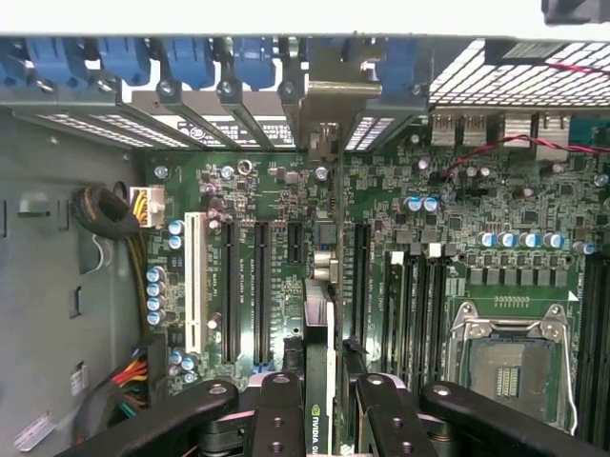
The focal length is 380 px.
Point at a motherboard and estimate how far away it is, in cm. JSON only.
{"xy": [452, 271], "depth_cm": 23.2}
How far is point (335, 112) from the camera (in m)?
0.135
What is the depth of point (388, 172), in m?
0.230
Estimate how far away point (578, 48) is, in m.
0.103
